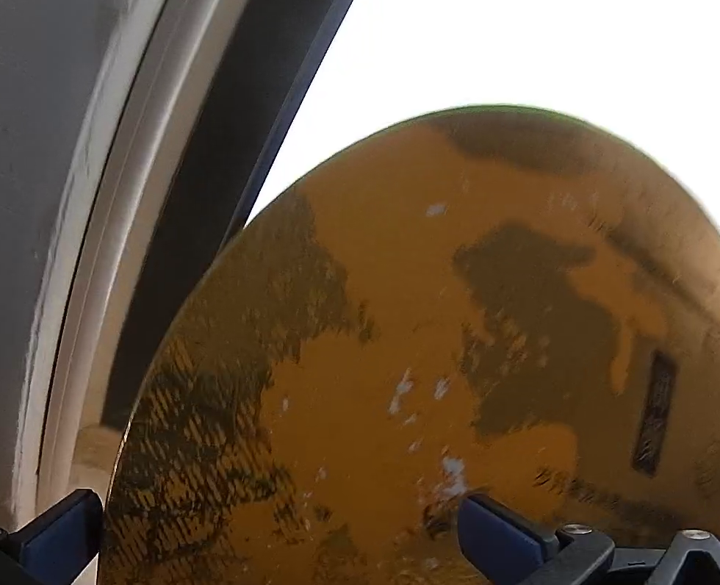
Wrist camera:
How far are the spot at pixel 51,406 and the spot at pixel 212,161 from each other (cm)?
=> 13.1
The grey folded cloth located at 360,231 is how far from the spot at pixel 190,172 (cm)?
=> can't see any grey folded cloth
Point to the round gold disc.
=> 444,381
